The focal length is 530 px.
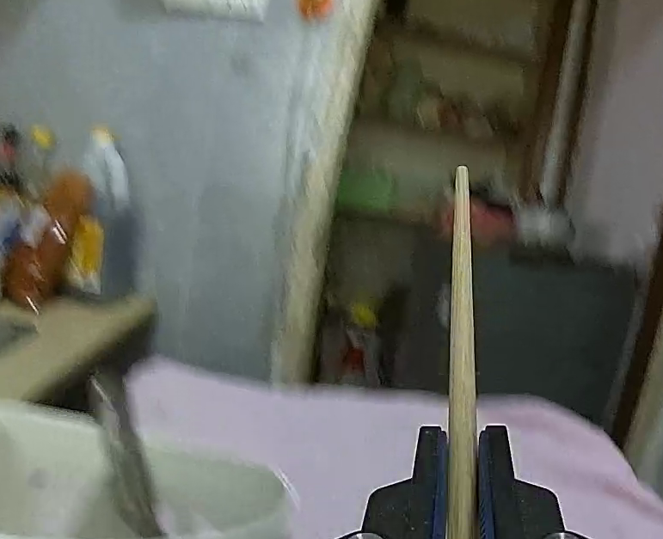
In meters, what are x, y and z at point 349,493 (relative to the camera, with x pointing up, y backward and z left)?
(-0.161, -0.360, -0.008)

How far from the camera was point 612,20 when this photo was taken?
1.590 metres

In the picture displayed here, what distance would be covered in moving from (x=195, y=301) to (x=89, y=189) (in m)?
0.245

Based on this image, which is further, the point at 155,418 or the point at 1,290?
the point at 1,290

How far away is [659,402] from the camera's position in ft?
2.811

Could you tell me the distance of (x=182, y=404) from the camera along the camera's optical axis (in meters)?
0.458

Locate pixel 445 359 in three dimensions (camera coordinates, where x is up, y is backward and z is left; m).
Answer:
(-0.216, -1.229, -0.271)

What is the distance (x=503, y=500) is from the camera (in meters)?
0.084

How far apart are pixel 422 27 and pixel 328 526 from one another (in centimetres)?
204.8

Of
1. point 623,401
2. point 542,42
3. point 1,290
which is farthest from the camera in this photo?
point 542,42

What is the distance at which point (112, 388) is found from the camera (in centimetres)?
17.3

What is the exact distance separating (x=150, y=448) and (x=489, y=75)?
220.1 cm

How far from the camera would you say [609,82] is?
1573 mm

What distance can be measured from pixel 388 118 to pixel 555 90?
0.684 m

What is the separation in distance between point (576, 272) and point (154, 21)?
3.510 feet

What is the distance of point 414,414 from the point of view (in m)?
0.494

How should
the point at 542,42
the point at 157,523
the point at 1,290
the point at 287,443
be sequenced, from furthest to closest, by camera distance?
the point at 542,42
the point at 1,290
the point at 287,443
the point at 157,523

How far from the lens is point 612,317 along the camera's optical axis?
121.4 centimetres

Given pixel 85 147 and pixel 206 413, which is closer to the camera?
pixel 206 413

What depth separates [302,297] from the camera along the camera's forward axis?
0.831 metres

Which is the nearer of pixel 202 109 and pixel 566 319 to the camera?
pixel 202 109

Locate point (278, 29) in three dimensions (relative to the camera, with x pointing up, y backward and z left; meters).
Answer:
(0.369, -0.762, 0.098)

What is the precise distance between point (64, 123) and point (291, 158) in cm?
39.8
